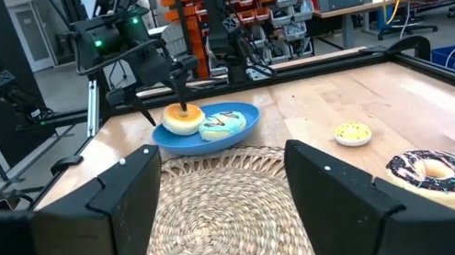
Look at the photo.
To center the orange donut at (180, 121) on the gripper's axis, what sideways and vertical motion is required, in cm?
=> left: 4.0, down: 16.6
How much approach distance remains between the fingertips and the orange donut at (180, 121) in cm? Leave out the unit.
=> 40.1
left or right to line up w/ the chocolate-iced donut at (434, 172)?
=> right
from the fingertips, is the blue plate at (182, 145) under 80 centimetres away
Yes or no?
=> yes
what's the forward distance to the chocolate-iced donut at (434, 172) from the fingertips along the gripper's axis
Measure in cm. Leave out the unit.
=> 16.2
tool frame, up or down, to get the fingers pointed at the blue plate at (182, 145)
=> down
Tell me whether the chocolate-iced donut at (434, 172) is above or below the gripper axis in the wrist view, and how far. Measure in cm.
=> down: 11.7
